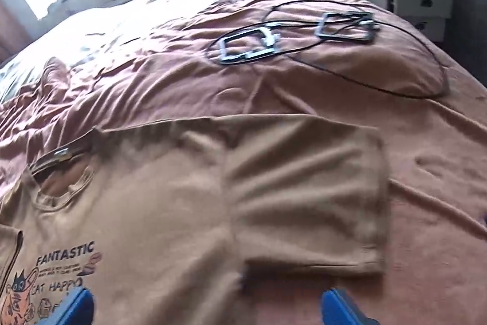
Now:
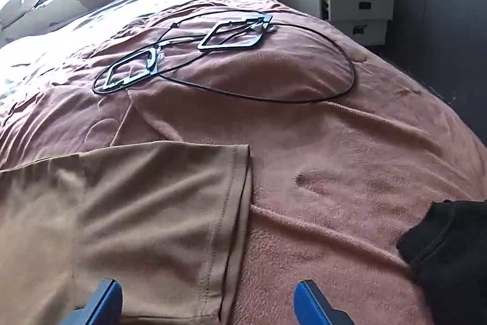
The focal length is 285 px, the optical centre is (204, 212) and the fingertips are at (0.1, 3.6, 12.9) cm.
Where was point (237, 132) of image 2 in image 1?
[362, 116]
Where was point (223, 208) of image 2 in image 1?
[368, 177]
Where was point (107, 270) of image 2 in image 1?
[267, 226]
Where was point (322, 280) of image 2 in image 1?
[441, 241]
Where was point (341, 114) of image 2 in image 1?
[440, 112]
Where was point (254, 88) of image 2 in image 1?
[374, 79]
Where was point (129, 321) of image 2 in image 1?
[300, 269]
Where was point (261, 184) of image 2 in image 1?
[389, 161]
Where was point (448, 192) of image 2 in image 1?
out of view
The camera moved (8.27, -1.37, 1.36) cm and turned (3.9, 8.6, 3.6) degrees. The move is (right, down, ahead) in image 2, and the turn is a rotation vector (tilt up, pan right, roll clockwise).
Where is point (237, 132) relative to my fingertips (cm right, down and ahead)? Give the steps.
Match in image 1: (362, 116)
Lens distortion: too large to triangulate
Depth ≈ 29.8 cm
Right of the camera ≈ 3.5 cm
Down from the camera ≈ -8.7 cm
From the fingertips = (right, down, depth) - fingertips = (3.5, -8.7, 29.8) - (0.1, 3.6, 12.9) = (3.4, -12.3, 16.9) cm
If I closed now, would that point be between the fingertips? no
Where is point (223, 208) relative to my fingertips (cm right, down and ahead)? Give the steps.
Match in image 1: (368, 177)
Lens distortion: too large to triangulate
Depth ≈ 25.4 cm
Right of the camera = (x - centre x) * depth / focal length = (223 - 204) * 25.4 / 285 = 1.7 cm
Down from the camera = (y - centre y) * depth / focal length = (208 - 212) * 25.4 / 285 = -0.4 cm
From the fingertips = (right, down, depth) - fingertips = (1.7, -0.4, 25.4) - (0.1, 3.6, 12.9) = (1.6, -4.0, 12.5) cm
If I closed now, would that point be between the fingertips? no
